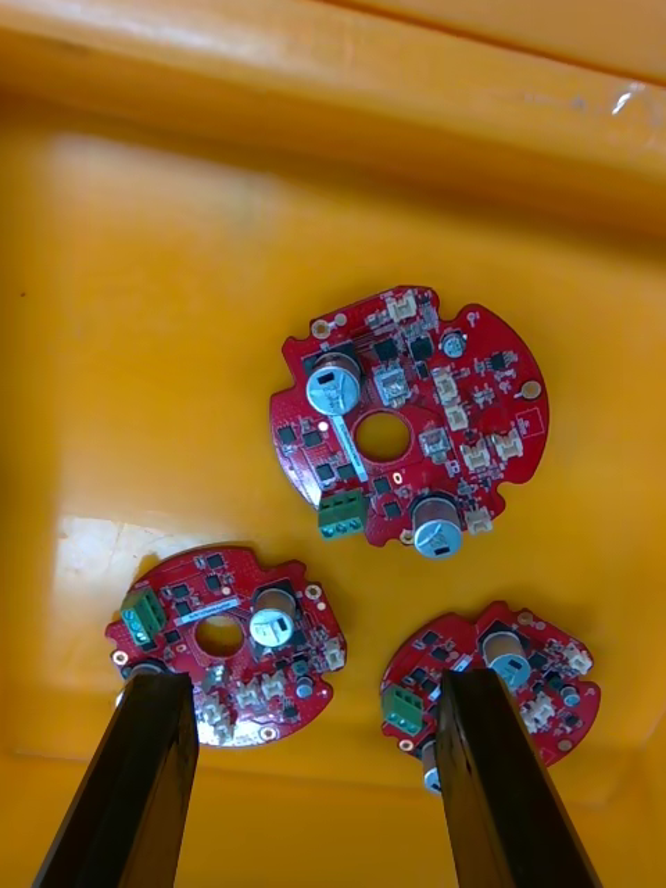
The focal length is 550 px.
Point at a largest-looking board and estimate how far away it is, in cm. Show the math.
Position in the image: (410, 425)
Edge pixels: (276, 392), (544, 446)
Apparent span = sqrt((544 - 276)**2 + (446 - 392)**2) = 273 px
Real span ~ 9.1 cm
Distance from the camera = focal length * real span / apparent span = 550 * 9.1 / 273 = 18.3 cm
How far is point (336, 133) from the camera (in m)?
0.15
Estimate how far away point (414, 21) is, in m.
0.14
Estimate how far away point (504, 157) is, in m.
0.16
